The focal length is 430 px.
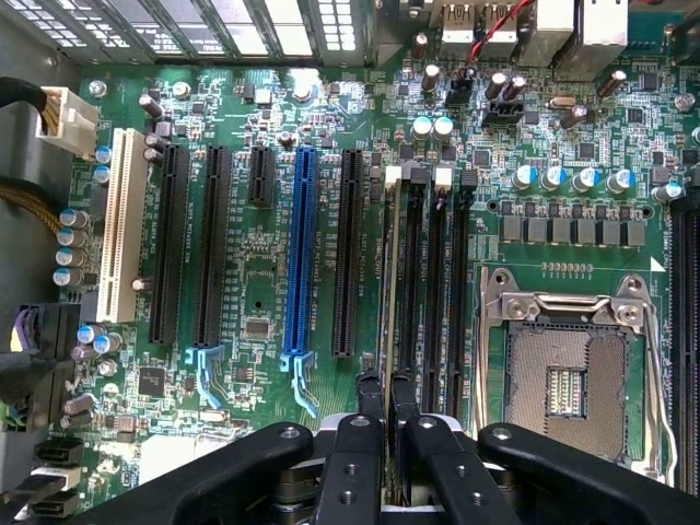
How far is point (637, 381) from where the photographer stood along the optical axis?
0.182 metres

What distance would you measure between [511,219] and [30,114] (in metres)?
0.217

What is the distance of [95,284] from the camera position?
7.90 inches

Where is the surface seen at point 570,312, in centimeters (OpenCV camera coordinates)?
(9.6, 1.9, 18.5)

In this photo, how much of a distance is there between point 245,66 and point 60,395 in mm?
174

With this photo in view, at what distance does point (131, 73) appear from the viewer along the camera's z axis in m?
0.207

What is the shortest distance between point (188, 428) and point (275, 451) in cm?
11.9

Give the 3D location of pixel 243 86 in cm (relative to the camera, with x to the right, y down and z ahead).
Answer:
(-5.0, -8.6, 20.3)

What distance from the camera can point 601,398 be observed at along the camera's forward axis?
181 mm

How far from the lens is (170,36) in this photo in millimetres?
186

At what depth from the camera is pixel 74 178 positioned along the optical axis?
20.5cm

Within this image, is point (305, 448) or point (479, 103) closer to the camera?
point (305, 448)

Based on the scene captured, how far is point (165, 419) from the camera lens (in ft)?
0.639

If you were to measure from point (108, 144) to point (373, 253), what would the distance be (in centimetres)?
13.7

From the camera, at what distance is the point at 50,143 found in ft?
0.650

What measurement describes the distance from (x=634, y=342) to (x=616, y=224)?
5.1cm

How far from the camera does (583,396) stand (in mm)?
182

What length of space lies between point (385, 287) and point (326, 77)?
10.2 centimetres

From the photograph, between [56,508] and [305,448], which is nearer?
[305,448]

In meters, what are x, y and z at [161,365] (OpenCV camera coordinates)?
(-0.086, 0.045, 0.197)
